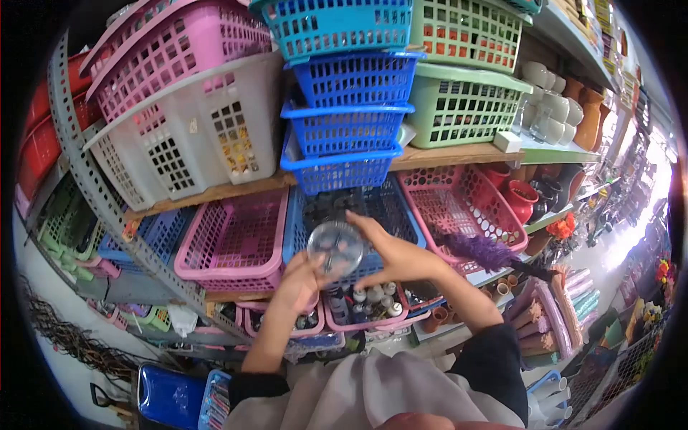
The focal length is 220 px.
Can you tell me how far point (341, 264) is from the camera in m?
0.35

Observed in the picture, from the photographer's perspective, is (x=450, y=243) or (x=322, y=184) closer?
(x=322, y=184)

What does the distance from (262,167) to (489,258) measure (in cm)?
41.0

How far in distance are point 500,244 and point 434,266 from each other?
0.559 ft

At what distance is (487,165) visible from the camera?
61.9 centimetres

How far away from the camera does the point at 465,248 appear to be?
40.3cm

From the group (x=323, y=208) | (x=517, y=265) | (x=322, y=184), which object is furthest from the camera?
(x=323, y=208)

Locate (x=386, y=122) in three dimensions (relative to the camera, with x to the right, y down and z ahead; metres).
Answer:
(0.038, -0.092, 0.207)

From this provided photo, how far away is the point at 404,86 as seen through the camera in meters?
0.18

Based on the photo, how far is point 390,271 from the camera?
1.030ft

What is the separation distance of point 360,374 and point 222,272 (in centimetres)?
35.0

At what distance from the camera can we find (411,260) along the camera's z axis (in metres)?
0.31

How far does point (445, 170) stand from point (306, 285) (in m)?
0.67

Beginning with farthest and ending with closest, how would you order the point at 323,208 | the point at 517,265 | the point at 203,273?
1. the point at 323,208
2. the point at 203,273
3. the point at 517,265

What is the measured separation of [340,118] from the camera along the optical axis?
193 millimetres

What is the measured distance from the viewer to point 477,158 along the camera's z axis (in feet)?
1.08

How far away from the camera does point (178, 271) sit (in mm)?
398

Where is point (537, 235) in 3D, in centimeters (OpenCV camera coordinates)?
(115.4, 13.7, 97.0)

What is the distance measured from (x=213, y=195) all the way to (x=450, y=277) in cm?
38.4

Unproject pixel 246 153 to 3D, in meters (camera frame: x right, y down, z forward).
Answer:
(-0.131, -0.077, 0.253)

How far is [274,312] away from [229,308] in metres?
0.55

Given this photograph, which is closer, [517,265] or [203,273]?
[517,265]

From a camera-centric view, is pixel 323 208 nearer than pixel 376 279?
No
